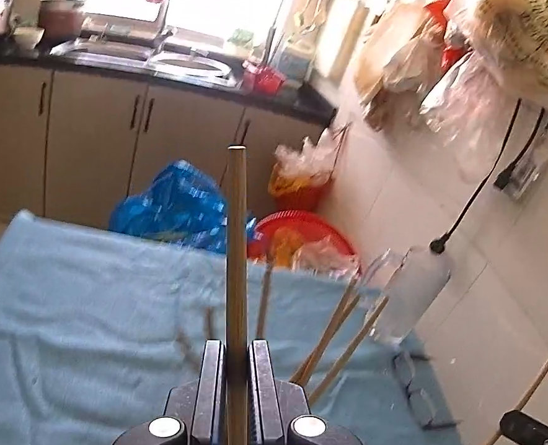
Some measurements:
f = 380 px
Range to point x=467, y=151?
I'd say 67.9 centimeters.

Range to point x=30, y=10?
I'd say 134.7 centimeters.

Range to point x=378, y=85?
I'd say 98.2 centimeters.

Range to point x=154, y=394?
I'd say 36.9 centimeters.

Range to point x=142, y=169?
I'd say 142.5 centimeters.

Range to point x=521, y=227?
I'd say 59.5 centimeters.

